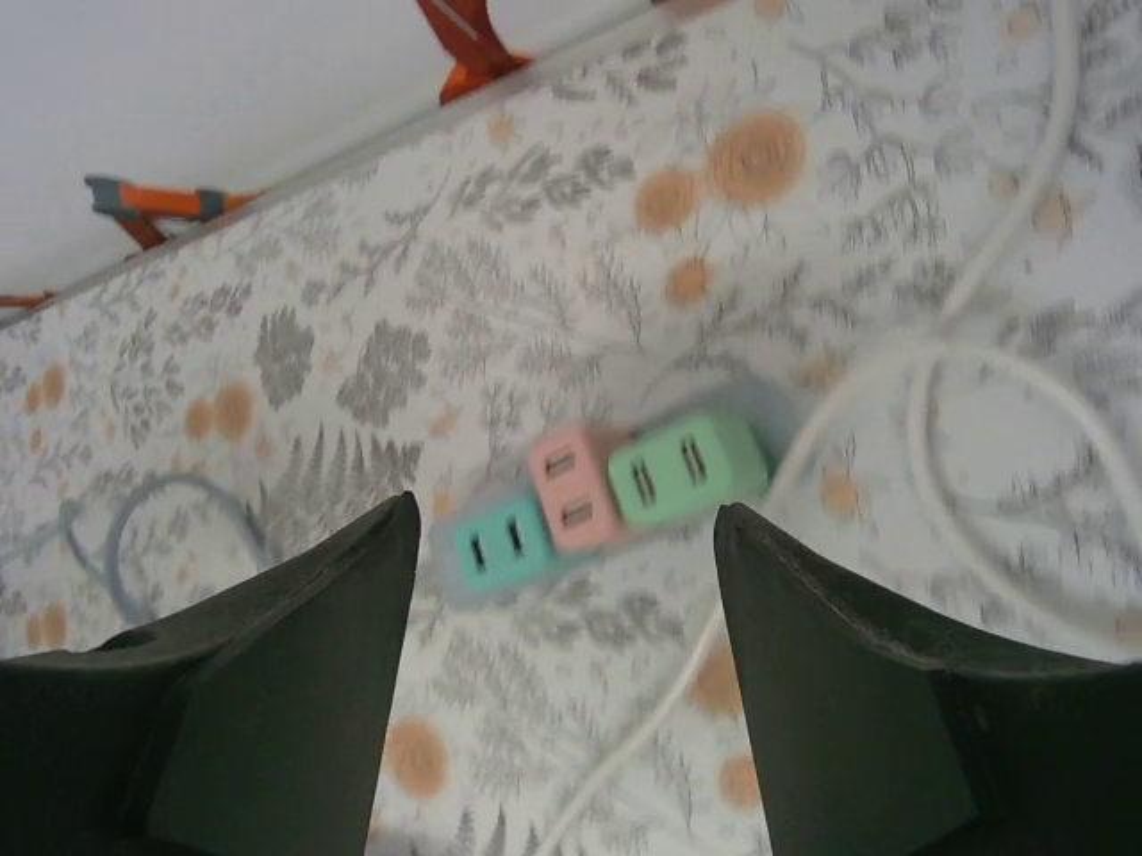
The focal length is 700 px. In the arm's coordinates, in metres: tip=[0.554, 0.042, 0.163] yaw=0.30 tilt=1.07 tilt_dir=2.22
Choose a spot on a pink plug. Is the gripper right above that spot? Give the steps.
Pink plug: at (568, 455)
Going straight down, the gripper lands at: (700, 510)
Error right in the picture ≈ -0.048 m
Error up in the picture ≈ 0.018 m
Picture right, in the arm's axes = (cos(yaw), sin(yaw)) = (cos(0.30), sin(0.30)) = (0.955, 0.296)
Picture up, in the arm's axes = (-sin(yaw), cos(yaw)) = (-0.296, 0.955)
Move = error right * picture right + error up * picture up = -0.048 * (0.955, 0.296) + 0.018 * (-0.296, 0.955) = (-0.051, 0.003) m
New position = tip + move = (0.554, 0.042) + (-0.051, 0.003) = (0.503, 0.045) m
Length of the move = sqrt((-0.051)^2 + 0.003^2) = 0.051 m
Lined up (within 0.02 m)? 0.051 >= 0.02, so no
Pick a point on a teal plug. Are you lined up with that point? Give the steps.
Teal plug: at (703, 462)
Going straight down, the gripper lands at: (700, 510)
Error right in the picture ≈ 0.001 m
Error up in the picture ≈ 0.014 m
Picture right, in the arm's axes = (cos(yaw), sin(yaw)) = (cos(0.30), sin(0.30)) = (0.955, 0.296)
Picture up, in the arm's axes = (-sin(yaw), cos(yaw)) = (-0.296, 0.955)
Move = error right * picture right + error up * picture up = 0.001 * (0.955, 0.296) + 0.014 * (-0.296, 0.955) = (-0.003, 0.014) m
New position = tip + move = (0.554, 0.042) + (-0.003, 0.014) = (0.551, 0.056) m
Length of the move = sqrt((-0.003)^2 + 0.014^2) = 0.014 m
Lined up (within 0.02 m)? 0.014 < 0.02, so yes
